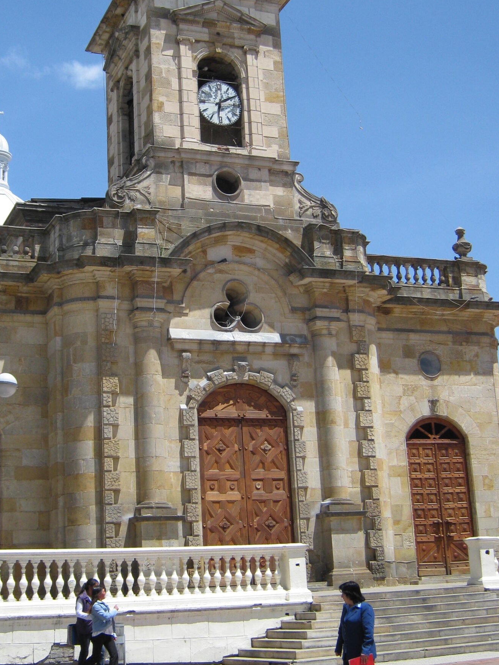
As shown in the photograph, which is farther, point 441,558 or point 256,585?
point 441,558

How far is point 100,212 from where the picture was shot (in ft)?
68.7

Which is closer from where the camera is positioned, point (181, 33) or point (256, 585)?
point (256, 585)

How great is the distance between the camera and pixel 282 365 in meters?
22.1

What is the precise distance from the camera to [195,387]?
69.1ft

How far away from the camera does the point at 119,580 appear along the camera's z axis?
53.0ft

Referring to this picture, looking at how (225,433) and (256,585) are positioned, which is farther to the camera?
(225,433)

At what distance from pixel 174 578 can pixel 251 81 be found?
1249 cm

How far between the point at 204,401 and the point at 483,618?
6940 mm

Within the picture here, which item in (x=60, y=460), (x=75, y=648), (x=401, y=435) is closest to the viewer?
(x=75, y=648)

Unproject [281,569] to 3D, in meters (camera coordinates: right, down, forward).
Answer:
(0.56, 4.19, 18.08)

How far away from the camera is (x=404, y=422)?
24.0 m

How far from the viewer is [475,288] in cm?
2542

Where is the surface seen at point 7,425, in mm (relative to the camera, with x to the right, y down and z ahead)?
(-5045, 1944, 20895)

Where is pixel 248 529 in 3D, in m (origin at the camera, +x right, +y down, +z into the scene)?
(-0.02, 4.06, 20.94)

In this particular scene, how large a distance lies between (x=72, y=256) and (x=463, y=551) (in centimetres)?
1143

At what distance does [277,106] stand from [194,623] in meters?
12.8

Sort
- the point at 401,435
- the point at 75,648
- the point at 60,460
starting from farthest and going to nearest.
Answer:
the point at 401,435 > the point at 60,460 > the point at 75,648

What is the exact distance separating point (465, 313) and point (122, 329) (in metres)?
9.09

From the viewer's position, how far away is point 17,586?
18.2 m

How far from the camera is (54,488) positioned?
20.5 m

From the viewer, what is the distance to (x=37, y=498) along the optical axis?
68.4 feet

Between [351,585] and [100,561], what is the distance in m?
8.42
